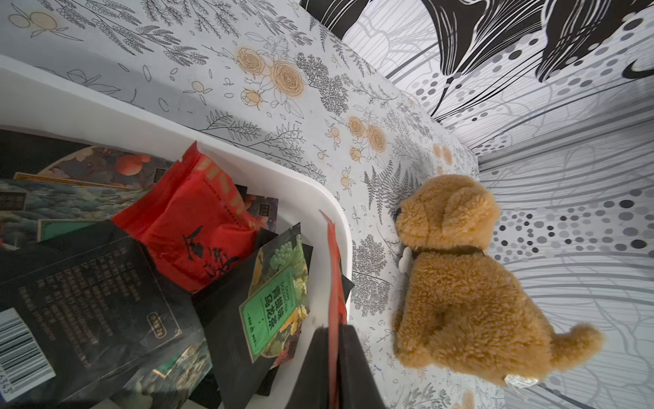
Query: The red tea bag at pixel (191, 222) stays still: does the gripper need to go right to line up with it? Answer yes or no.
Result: No.
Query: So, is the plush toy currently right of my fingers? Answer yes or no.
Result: Yes.
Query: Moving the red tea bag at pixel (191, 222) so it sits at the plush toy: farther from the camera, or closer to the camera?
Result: Farther.
